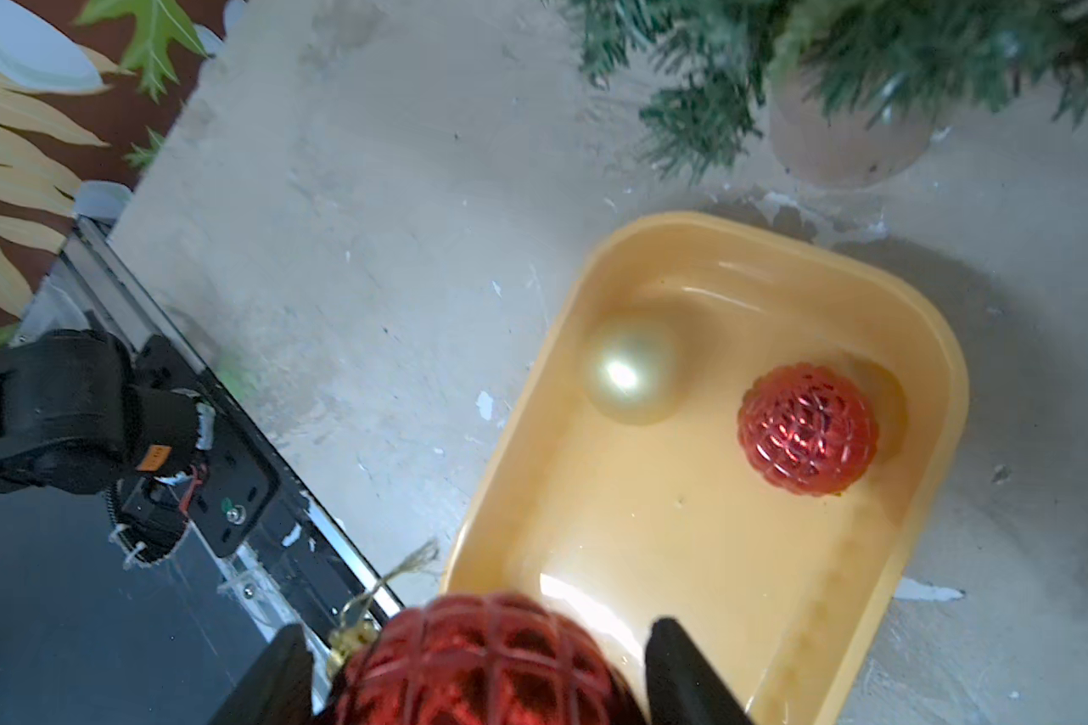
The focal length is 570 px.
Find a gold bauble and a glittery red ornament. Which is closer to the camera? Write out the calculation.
Gold bauble: pixel (630, 351), depth ≈ 28.4 cm
Glittery red ornament: pixel (805, 425), depth ≈ 24.4 cm
Comparison: 24.4 < 28.4
Answer: glittery red ornament
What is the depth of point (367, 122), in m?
0.467
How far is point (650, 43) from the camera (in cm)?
16.2
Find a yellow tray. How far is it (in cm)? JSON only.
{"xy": [630, 524], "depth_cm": 31.3}
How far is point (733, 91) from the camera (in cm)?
15.1
